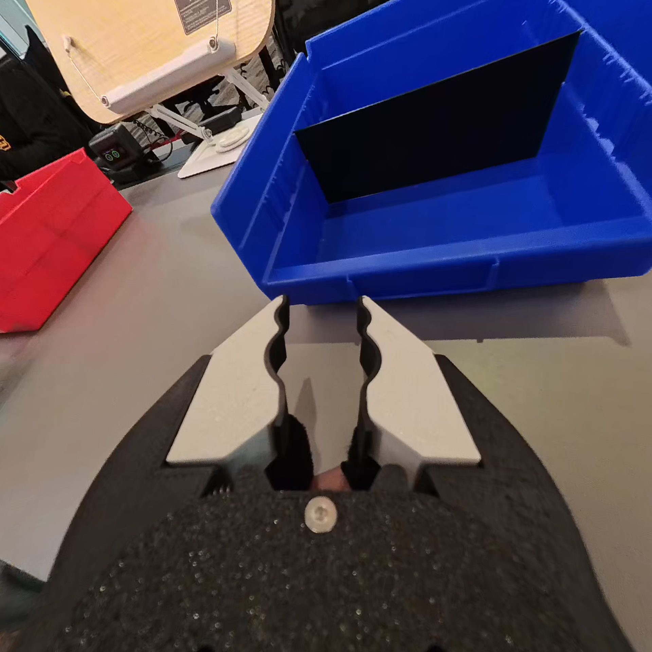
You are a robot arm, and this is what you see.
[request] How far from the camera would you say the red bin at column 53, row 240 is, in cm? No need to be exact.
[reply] ~39 centimeters
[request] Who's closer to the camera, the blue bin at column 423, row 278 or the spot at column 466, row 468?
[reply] the spot at column 466, row 468
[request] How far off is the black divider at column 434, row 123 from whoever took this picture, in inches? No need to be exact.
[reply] ~8 inches
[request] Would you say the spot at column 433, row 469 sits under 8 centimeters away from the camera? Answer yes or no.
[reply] yes
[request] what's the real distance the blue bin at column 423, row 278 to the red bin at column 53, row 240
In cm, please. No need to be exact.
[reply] ~52 centimeters
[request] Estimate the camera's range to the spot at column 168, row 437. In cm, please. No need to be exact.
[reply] ~7 centimeters
